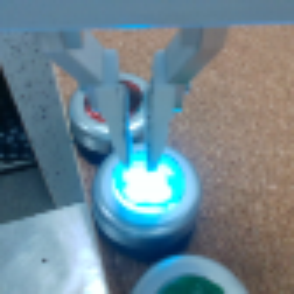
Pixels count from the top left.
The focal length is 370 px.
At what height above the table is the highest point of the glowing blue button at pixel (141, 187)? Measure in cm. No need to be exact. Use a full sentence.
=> Measured up from the table, the highest point of the glowing blue button at pixel (141, 187) is at 4 cm.
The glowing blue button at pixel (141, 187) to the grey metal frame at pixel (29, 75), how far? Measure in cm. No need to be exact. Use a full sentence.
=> Measured in 3D, the distance from the glowing blue button at pixel (141, 187) to the grey metal frame at pixel (29, 75) is 103 cm.
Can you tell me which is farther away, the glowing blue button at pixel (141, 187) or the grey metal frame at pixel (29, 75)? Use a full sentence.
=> Between the glowing blue button at pixel (141, 187) and the grey metal frame at pixel (29, 75), the one lying at greater depth is the grey metal frame.
